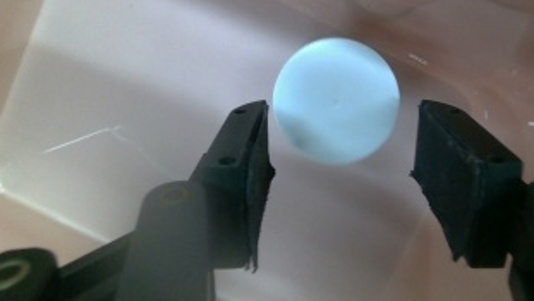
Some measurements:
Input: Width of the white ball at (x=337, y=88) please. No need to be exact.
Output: About 4cm.
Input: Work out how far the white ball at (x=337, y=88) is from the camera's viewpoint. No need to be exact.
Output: It's about 12cm away.
